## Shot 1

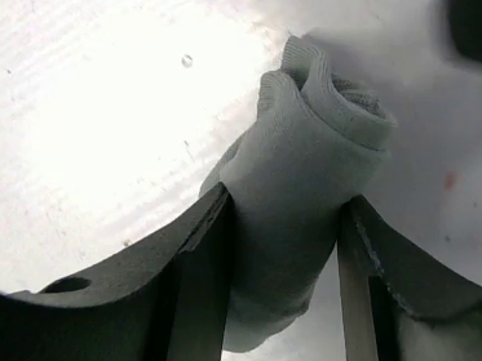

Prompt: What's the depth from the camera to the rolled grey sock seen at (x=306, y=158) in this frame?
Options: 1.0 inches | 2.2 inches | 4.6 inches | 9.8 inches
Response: 4.6 inches

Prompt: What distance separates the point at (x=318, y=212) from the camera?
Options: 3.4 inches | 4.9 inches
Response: 4.9 inches

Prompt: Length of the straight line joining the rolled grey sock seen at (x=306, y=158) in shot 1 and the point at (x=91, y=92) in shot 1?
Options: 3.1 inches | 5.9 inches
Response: 3.1 inches

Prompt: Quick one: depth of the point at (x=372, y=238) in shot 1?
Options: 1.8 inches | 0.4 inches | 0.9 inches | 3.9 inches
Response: 3.9 inches

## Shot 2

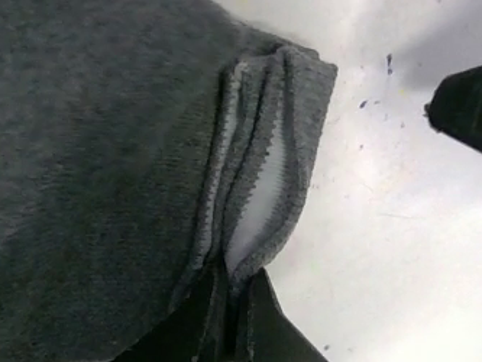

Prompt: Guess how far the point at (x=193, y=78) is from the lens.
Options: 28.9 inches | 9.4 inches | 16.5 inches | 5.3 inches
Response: 5.3 inches

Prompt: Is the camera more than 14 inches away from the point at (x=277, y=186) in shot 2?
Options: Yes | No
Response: No

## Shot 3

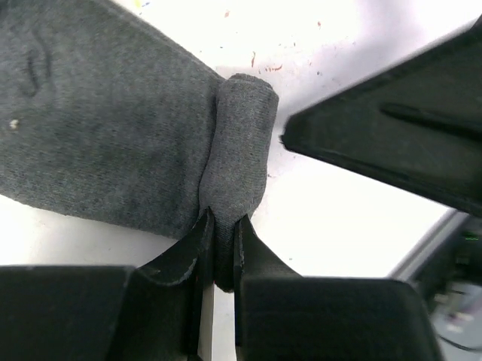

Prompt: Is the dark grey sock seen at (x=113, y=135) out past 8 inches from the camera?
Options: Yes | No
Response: No

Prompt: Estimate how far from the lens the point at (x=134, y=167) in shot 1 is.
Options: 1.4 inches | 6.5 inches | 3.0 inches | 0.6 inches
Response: 6.5 inches

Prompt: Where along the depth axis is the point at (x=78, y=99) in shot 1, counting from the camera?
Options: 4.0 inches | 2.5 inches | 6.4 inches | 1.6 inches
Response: 6.4 inches

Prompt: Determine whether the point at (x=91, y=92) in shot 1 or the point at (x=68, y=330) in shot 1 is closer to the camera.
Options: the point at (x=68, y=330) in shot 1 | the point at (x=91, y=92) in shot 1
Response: the point at (x=68, y=330) in shot 1

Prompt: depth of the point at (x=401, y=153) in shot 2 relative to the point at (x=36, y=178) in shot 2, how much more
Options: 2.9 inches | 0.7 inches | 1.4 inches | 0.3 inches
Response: 2.9 inches

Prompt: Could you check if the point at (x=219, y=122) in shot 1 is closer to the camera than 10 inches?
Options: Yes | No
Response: Yes

